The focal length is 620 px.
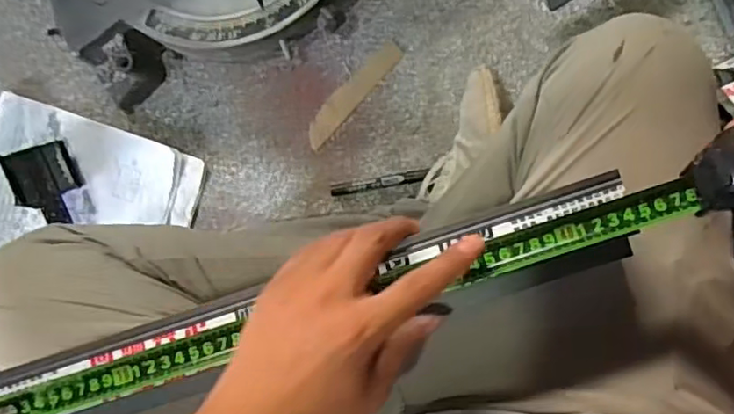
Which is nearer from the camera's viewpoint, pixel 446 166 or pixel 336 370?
pixel 336 370

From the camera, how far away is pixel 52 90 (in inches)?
34.30

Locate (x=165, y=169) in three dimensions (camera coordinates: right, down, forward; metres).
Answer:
(-0.251, -0.046, 0.822)

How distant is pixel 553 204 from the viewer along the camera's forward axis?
381mm

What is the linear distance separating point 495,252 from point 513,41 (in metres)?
0.430

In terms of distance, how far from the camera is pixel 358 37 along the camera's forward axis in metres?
0.778

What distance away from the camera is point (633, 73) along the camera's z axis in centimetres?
47.0

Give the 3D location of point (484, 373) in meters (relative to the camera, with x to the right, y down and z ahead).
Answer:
(0.085, 0.118, 0.430)

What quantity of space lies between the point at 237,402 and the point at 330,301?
7.5cm

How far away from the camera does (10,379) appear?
43.2cm

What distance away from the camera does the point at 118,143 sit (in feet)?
2.754

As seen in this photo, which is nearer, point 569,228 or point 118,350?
point 569,228

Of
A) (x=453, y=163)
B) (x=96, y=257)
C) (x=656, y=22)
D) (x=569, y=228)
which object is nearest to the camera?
(x=569, y=228)

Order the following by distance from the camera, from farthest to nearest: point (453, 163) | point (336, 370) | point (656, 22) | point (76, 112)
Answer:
point (76, 112), point (453, 163), point (656, 22), point (336, 370)

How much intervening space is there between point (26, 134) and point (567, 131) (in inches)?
28.29

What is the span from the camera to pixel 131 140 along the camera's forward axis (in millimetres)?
836

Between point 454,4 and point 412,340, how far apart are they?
0.502 metres

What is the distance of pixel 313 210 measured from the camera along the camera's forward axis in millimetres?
788

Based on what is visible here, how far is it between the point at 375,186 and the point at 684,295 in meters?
0.417

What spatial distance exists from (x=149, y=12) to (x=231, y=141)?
0.170 meters

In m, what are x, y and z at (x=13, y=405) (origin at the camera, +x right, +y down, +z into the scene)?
(-0.229, 0.131, 0.424)

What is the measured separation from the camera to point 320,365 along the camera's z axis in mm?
338

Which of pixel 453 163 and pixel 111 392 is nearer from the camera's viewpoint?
pixel 111 392
